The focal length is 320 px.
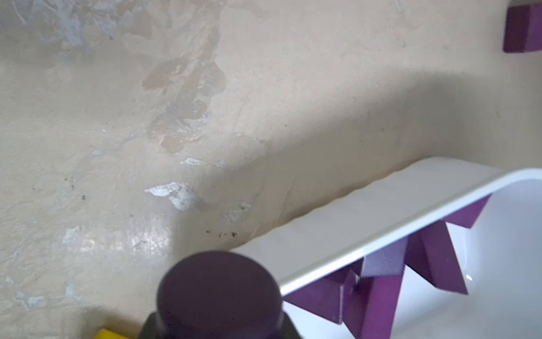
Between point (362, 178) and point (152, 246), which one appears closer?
point (152, 246)

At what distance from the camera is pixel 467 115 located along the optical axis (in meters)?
0.256

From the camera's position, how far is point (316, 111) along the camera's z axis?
214 mm

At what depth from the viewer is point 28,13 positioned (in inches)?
5.60

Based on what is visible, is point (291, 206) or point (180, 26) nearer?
point (180, 26)

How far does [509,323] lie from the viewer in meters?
0.278

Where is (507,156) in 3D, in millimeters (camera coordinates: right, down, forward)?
(178, -11, 281)

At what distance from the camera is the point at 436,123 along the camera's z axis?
0.249m

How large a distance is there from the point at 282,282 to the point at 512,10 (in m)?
0.231

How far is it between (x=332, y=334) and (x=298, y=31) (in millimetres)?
217

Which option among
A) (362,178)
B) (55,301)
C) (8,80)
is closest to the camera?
(8,80)

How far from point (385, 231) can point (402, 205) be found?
0.091 ft

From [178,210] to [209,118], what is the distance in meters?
0.059

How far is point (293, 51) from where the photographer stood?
19.7cm

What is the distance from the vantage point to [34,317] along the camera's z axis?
7.40 inches

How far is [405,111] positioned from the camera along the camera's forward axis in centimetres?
23.7

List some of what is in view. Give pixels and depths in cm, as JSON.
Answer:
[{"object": "dark purple round brick", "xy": [218, 296], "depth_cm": 7.3}]

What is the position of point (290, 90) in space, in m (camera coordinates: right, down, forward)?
(0.010, -0.047, 0.204)
